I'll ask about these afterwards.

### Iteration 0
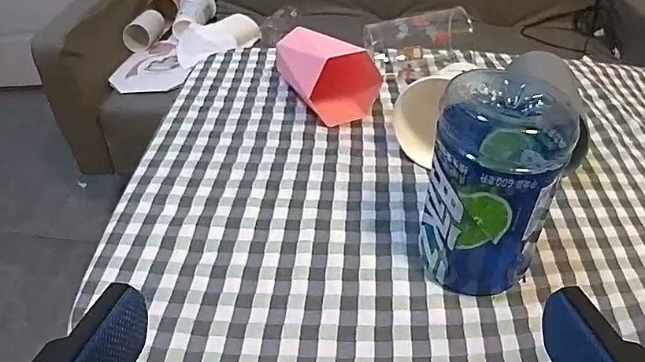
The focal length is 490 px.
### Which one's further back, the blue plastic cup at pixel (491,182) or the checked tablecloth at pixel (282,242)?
the checked tablecloth


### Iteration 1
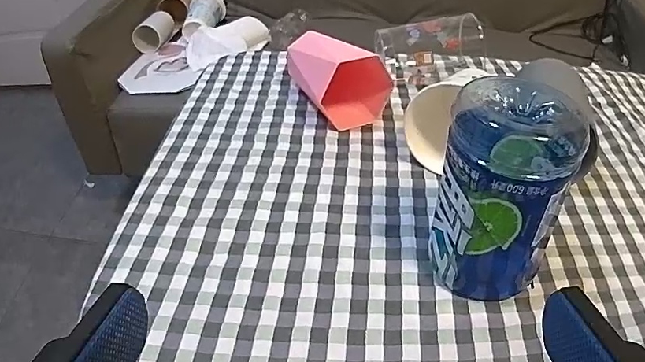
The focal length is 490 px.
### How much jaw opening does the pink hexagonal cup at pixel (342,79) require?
6.0 cm

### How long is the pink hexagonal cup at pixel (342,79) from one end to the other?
10.3 cm

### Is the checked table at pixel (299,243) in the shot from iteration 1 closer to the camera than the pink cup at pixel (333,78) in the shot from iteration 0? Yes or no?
yes

